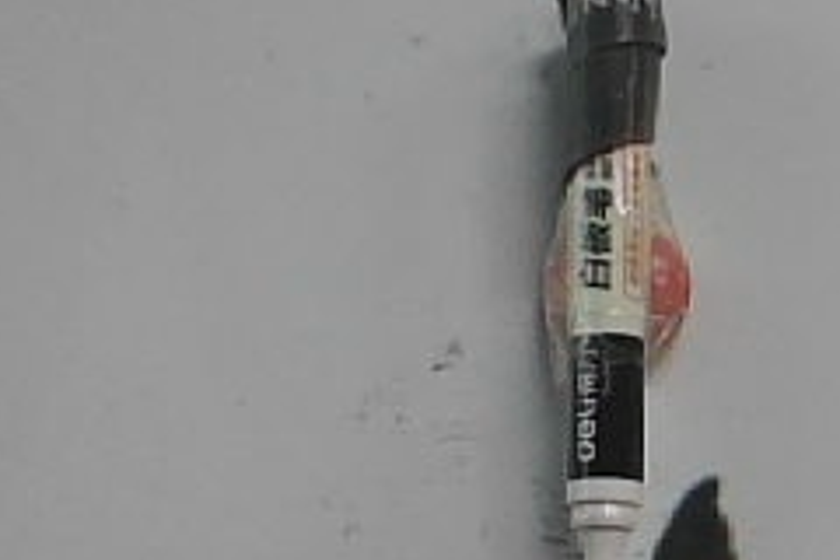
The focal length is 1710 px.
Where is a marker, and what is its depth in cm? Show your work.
Position in the image: (617, 285)
Opposite edges: (547, 297), (687, 297)
Apparent span = 687 − 547 = 140 px
Real span ≈ 2.8 cm
Depth = focal length × real span / apparent span = 1710 × 2.8 / 140 = 34.2 cm
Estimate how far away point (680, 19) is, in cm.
36.5
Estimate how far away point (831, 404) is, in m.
0.346
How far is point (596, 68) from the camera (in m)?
0.336
